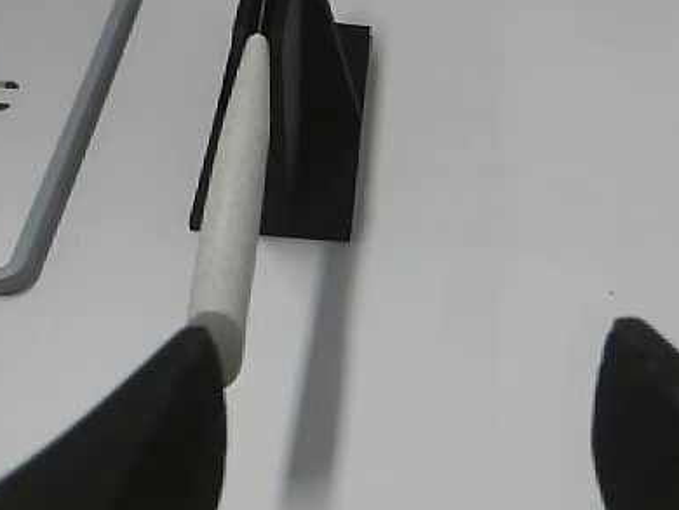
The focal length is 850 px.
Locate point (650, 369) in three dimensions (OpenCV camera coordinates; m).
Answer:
(0.037, 0.014, 0.100)

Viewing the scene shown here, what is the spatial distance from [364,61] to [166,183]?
13.4 centimetres

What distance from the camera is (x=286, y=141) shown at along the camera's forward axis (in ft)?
1.233

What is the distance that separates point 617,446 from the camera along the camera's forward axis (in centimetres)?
11.0

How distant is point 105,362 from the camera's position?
38.4cm

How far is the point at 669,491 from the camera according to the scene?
0.093 metres

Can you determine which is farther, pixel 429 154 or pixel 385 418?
pixel 429 154

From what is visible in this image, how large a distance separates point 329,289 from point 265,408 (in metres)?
0.065

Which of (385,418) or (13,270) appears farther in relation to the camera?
(13,270)

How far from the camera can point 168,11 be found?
1.683ft

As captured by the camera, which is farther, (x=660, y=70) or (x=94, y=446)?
(x=660, y=70)

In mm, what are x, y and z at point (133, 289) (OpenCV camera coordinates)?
(-94, 16, 405)

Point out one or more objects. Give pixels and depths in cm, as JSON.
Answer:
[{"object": "handle", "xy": [232, 204], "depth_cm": 28.8}, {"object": "stand", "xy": [319, 89], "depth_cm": 44.5}, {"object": "board", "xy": [30, 228], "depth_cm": 41.4}]

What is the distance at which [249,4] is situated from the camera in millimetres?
336

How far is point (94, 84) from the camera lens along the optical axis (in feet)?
1.536

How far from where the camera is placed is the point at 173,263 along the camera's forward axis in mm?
413

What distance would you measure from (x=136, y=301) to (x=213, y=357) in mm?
298

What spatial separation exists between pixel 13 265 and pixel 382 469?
0.616 ft
